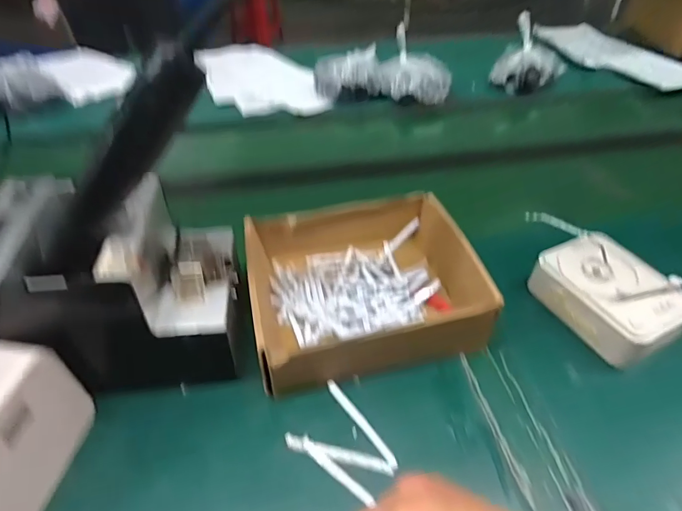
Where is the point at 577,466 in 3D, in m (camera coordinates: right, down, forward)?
(0.188, 0.168, 0.354)

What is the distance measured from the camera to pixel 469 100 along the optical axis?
0.888 m

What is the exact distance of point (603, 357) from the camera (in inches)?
16.88

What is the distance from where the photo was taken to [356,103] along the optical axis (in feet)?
2.865

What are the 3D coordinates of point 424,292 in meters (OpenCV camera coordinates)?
(0.087, 0.039, 0.465)

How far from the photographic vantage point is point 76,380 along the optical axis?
1.165ft

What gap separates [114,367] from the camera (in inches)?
16.09

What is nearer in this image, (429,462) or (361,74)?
(429,462)

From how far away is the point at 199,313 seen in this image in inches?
14.42

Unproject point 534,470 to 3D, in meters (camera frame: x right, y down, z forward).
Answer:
(0.154, 0.171, 0.353)

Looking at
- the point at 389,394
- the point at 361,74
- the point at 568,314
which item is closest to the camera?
the point at 389,394

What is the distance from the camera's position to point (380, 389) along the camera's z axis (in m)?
0.405

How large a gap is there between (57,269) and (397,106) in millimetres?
696

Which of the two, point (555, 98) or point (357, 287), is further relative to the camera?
point (555, 98)

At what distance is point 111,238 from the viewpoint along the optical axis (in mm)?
322

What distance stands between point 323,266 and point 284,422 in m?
0.175

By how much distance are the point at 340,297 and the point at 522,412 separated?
20.4cm

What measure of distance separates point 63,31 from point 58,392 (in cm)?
164.2

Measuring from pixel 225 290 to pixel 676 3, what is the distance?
1.254 m

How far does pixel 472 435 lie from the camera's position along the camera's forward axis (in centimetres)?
37.1

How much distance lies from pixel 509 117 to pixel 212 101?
618 mm

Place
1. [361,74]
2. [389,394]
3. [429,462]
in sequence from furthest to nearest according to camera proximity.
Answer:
[361,74]
[389,394]
[429,462]

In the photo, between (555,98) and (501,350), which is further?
(555,98)
